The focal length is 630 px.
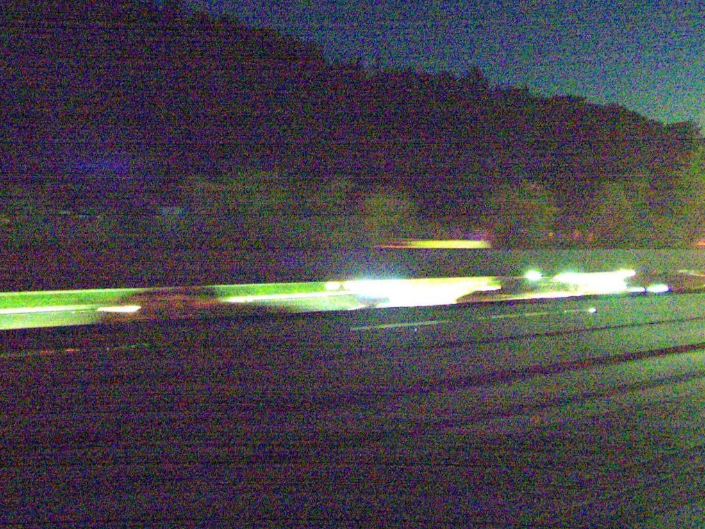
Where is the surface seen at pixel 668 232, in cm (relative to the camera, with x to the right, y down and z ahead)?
(2669, -277, 5920)

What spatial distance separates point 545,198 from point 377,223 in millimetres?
15817

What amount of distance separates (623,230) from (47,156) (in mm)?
62227

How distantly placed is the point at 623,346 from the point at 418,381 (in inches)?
74.2

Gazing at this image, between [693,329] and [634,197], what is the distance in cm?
5489

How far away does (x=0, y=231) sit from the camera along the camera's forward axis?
896 inches

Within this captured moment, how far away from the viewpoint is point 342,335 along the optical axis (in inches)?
118

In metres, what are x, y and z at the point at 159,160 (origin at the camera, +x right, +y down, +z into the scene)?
(-22.62, -11.70, 71.33)

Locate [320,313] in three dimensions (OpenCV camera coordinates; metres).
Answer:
(-0.16, 0.22, 3.03)

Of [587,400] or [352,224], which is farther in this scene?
[352,224]

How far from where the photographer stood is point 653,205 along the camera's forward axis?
6340 centimetres

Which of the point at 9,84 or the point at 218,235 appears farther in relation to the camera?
the point at 9,84

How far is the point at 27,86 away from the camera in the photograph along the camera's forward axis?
7239 cm

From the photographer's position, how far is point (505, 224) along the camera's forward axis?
42.3 meters

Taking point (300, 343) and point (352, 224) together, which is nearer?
point (300, 343)

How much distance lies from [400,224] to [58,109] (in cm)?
5221

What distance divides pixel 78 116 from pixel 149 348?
78981mm

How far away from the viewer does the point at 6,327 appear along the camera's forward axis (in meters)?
2.12

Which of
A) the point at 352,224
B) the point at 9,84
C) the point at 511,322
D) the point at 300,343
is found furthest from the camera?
the point at 9,84

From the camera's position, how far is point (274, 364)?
277 cm

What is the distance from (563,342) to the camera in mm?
4132

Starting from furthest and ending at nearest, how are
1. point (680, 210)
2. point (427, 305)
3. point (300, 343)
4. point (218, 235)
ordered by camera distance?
point (680, 210)
point (218, 235)
point (427, 305)
point (300, 343)

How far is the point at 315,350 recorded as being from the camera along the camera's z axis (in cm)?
291
